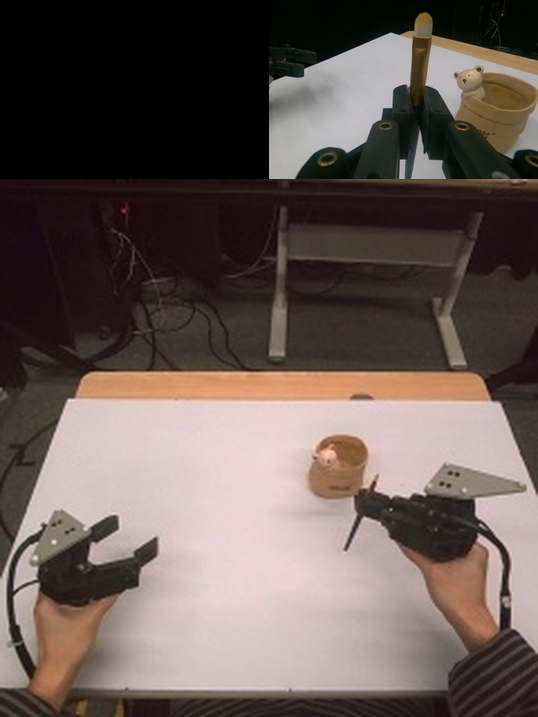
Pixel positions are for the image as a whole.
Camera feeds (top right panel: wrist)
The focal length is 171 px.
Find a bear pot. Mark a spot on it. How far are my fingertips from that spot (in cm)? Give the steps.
Where the fingertips would meet: pixel (412, 103), depth ≈ 11.2 cm
Bear pot: pixel (503, 113), depth ≈ 17.3 cm
Ahead = object depth - fingertip depth = 17.3 - 11.2 = 6.1 cm
Right of the fingertips ≈ 9.8 cm
Down from the fingertips ≈ 1.4 cm
Straight-line distance = sqrt(ahead^2 + right^2 + down^2) = sqrt(6.1^2 + 9.8^2 + 1.4^2) = 11.6 cm
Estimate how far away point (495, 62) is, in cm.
41.4
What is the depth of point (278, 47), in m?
0.323
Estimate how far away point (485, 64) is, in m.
0.381
